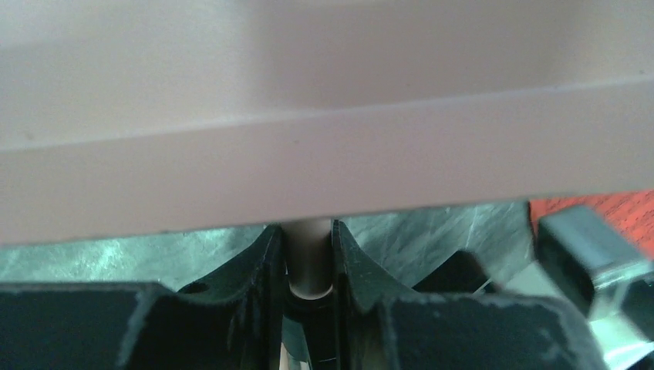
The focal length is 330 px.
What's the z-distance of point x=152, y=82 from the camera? Approximately 7.1 centimetres.
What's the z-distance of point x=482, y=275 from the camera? Approximately 18.6 centimetres.
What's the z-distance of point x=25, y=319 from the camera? Approximately 3.2 centimetres.
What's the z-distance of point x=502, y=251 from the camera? Approximately 27.4 centimetres.
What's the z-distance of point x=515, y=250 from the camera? Approximately 28.1 centimetres.
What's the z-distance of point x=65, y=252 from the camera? Approximately 14.1 centimetres.
